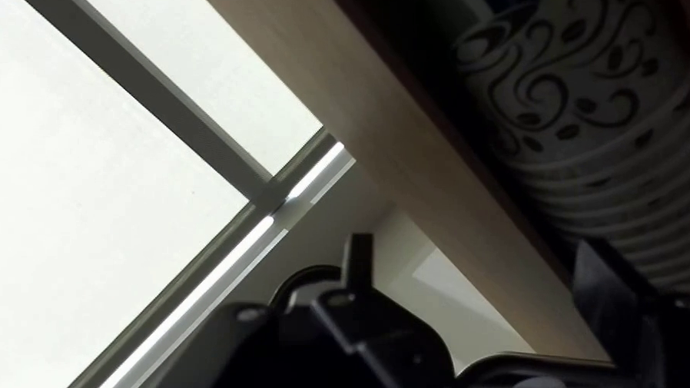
The surface at x=410, y=284 is at a depth of 76.8 cm.
The surface at x=564, y=180 is at a depth of 21.6 cm.
The surface at x=406, y=88 is at a depth of 20.3 cm.
The surface at x=645, y=339 is at a depth of 11.3 cm.
The surface at x=290, y=223 is at a depth of 93.7 cm.
